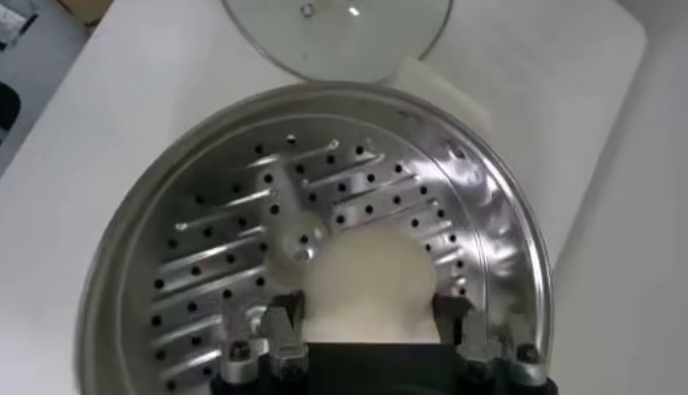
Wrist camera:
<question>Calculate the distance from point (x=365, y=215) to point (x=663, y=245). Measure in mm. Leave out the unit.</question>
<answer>358</answer>
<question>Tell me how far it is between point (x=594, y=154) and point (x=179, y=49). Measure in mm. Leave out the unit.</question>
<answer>543</answer>
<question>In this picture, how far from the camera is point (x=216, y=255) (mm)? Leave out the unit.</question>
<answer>305</answer>
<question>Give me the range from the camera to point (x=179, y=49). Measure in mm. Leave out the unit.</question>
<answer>440</answer>
